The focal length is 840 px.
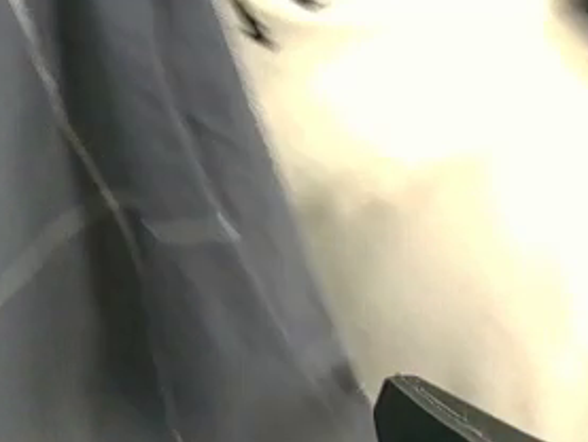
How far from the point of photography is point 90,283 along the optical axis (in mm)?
138

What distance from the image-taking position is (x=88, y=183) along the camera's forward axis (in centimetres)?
13.0

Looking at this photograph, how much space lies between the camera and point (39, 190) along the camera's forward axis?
12.6 centimetres

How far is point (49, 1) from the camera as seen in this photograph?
11.7cm

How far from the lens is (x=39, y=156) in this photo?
0.407 feet

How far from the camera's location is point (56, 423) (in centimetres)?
14.3
